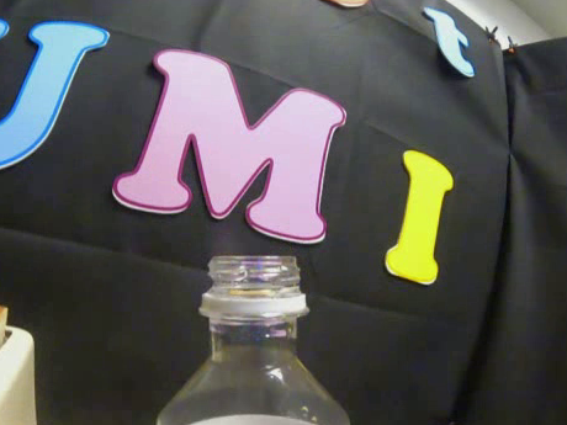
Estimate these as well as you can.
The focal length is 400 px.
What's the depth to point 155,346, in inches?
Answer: 19.4
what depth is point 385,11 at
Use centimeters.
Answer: 84.6
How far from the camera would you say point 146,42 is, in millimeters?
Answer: 544
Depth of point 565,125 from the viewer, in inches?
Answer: 37.7
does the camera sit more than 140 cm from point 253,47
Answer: no
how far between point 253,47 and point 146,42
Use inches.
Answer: 7.1
